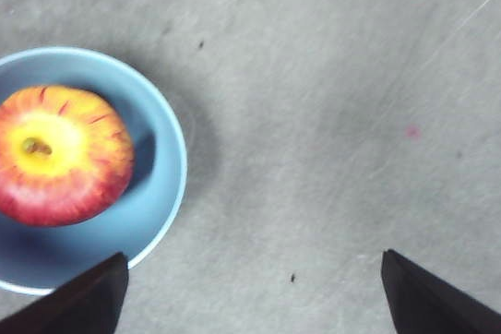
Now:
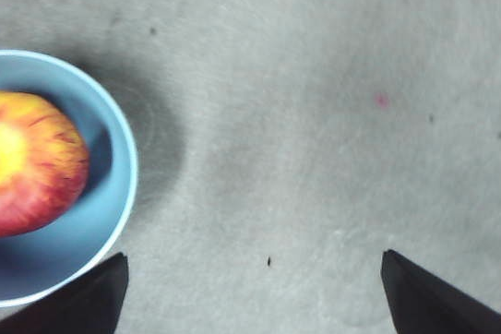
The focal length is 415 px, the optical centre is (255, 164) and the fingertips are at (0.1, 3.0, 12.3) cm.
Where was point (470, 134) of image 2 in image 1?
[494, 173]
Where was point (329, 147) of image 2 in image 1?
[360, 172]
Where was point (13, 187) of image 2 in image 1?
[69, 180]
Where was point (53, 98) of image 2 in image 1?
[108, 97]
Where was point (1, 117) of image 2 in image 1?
[66, 112]
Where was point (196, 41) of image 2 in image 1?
[240, 58]
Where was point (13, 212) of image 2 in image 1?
[66, 203]
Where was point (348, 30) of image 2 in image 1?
[385, 62]
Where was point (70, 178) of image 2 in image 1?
[121, 176]
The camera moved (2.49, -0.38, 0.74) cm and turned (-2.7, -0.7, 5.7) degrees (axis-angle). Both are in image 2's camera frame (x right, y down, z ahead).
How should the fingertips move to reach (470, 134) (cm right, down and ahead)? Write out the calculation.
Same point in image 1: (494, 173)
Lens distortion: small
Corrected for the turn = (494, 173) rotated by (2.7, 0.7, -5.7) degrees = (500, 129)
Shift in x = 500 - 470 = 30 px
Pixels from centre = 500 - 255 = 245 px
Depth = (focal length * move right - pixels from centre * move ahead) / shift = (415 * 2.49 - 245 * 0.74) / 30 = (1033.35 - 181.3) / 30 = 852.05 / 30 = 28.4 cm
Right of the camera: about 14.6 cm
Down from the camera: about -2.1 cm
Offset = (right, down, depth) - fingertips = (14.6, -2.1, 28.4) - (0.1, 3.0, 12.3) = (14.5, -5.1, 16.1) cm
Between the fingers? no
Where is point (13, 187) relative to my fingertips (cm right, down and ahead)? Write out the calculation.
Same point in image 1: (69, 180)
Lens distortion: small
Corrected for the turn = (69, 180) rotated by (2.7, 0.7, -5.7) degrees = (77, 178)
Shift in x = 77 - 13 = 64 px
Pixels from centre = 77 - 255 = -178 px
Depth = (focal length * move right - pixels from centre * move ahead) / shift = (415 * 2.49 - (-178) * 0.74) / 64 = (1033.35 - (-131.72)) / 64 = 1165.07 / 64 = 18.2 cm
Right of the camera = (x - centre x) * depth / focal length = (13 - 255) * 18.2 / 415 = -10.6 cm
Down from the camera = (y - centre y) * depth / focal length = (187 - 164) * 18.2 / 415 = 1.0 cm
Offset = (right, down, depth) - fingertips = (-10.6, 1.0, 18.2) - (0.1, 3.0, 12.3) = (-10.7, -2.0, 5.9) cm
Between the fingers? no
